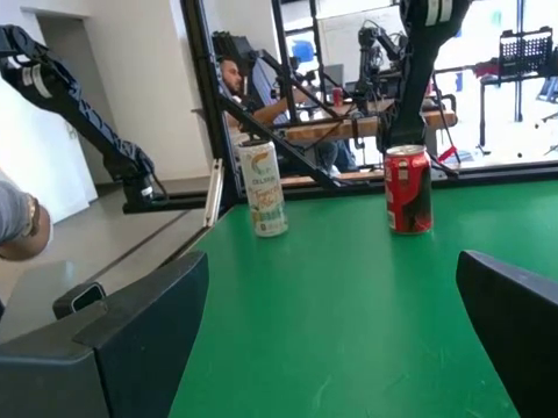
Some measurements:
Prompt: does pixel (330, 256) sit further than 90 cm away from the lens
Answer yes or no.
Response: no

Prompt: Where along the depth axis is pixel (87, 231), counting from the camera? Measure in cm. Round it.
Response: 343 cm

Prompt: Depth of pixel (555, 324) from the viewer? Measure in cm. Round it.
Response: 7 cm

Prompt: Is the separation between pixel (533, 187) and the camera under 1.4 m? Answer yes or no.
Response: yes

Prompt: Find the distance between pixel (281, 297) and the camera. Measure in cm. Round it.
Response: 46 cm

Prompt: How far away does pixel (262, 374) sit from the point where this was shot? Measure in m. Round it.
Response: 0.34 m

